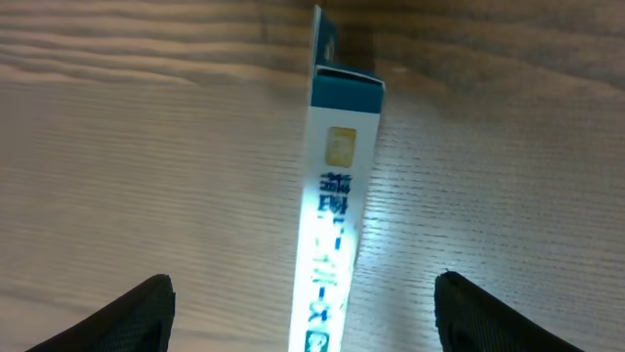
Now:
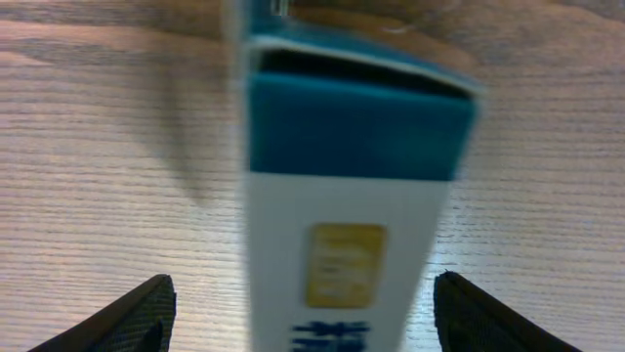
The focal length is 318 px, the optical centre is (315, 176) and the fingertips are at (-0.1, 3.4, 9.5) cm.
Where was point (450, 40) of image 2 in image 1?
[433, 77]
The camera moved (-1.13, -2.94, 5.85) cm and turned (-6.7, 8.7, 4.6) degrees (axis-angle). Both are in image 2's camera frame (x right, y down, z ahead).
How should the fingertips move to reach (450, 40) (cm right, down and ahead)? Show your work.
Match in image 1: (433, 77)
Lens distortion: small
With the camera's turn undone = (433, 77) rotated by (6.7, -8.7, -4.6) degrees = (375, 32)
Shift in x = 375 − 450 = -75 px
Pixels from centre = 375 − 315 = 60 px
Depth = (focal length × move right − pixels from centre × move ahead) / shift = (318 × (-1.13) − 60 × 5.85) / (-75) = (-359.34 − 351) / (-75) = -710.34 / (-75) = 9.5 cm
Right of the camera = (x − centre x) × depth / focal length = (450 − 315) × 9.5 / 318 = 4.0 cm
Down from the camera = (y − centre y) × depth / focal length = (40 − 176) × 9.5 / 318 = -4.1 cm
From the fingertips = (right, down, depth) − fingertips = (4.0, -4.1, 9.5) − (-0.1, 3.4, 9.5) = (4.1, -7.5, 0.0) cm
If I closed now, would that point be between the fingertips? no
